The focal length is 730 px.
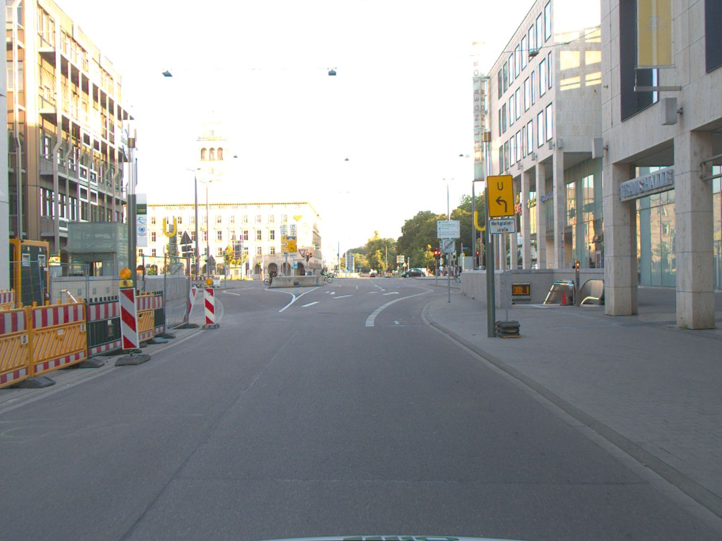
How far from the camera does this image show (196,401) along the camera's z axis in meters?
8.46

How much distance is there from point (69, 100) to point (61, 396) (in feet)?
158

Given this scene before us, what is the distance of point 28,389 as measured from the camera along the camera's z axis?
9.82m

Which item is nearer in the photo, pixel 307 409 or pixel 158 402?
pixel 307 409

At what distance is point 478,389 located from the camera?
9396mm

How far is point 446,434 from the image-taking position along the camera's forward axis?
680cm

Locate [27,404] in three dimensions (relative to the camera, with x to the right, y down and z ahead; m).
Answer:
(-4.05, 1.55, 8.88)

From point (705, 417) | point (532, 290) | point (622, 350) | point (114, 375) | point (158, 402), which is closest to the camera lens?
point (705, 417)

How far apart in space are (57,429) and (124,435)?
2.94ft

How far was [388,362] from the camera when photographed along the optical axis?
40.0 feet

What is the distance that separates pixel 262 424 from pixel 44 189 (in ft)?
161

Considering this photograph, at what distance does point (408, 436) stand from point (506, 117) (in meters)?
64.2

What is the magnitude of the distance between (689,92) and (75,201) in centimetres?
5079

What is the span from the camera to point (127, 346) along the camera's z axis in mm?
12925

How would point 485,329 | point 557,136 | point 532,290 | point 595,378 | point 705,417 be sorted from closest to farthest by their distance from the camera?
point 705,417 < point 595,378 < point 485,329 < point 532,290 < point 557,136

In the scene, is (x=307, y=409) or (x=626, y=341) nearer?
(x=307, y=409)

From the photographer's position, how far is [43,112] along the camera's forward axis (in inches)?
1961

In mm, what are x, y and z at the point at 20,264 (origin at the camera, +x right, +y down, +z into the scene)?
(-12081, -212, 25839)

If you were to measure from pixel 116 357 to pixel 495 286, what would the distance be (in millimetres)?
18783

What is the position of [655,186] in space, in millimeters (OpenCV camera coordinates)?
(7499, -2029, 18507)

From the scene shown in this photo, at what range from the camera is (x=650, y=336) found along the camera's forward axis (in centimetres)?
1488

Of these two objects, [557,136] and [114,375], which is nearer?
[114,375]

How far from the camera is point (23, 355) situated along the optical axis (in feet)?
32.8
